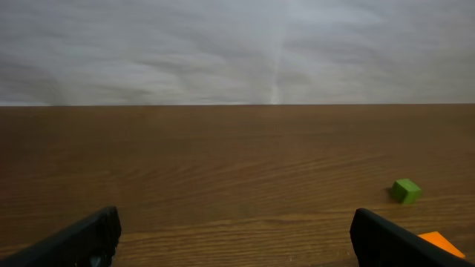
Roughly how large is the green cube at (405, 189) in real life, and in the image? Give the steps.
Real span ≈ 4.0 cm
Edges: (397, 202), (412, 181)
Span in pixels = √((412 - 397)² + (202 - 181)²) = 26 px
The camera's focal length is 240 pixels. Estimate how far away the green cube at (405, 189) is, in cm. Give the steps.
Depth = focal length × real span / span in pixels = 240 × 4.0 / 26 = 36.9 cm
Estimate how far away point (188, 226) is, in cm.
30.3
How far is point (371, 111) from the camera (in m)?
0.70
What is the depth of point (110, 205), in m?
0.33
